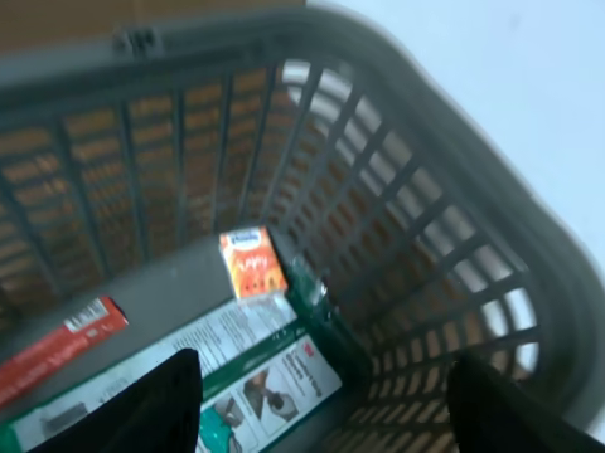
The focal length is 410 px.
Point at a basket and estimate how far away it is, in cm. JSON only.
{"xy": [470, 203], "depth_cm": 27.1}
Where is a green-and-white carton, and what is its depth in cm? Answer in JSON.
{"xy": [262, 379], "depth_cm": 37.8}
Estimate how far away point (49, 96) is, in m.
0.21
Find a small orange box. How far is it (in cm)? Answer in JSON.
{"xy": [252, 263], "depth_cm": 40.9}
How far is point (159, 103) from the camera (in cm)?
25.3
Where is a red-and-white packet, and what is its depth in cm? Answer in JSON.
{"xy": [35, 366], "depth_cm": 33.2}
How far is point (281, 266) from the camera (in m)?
0.44
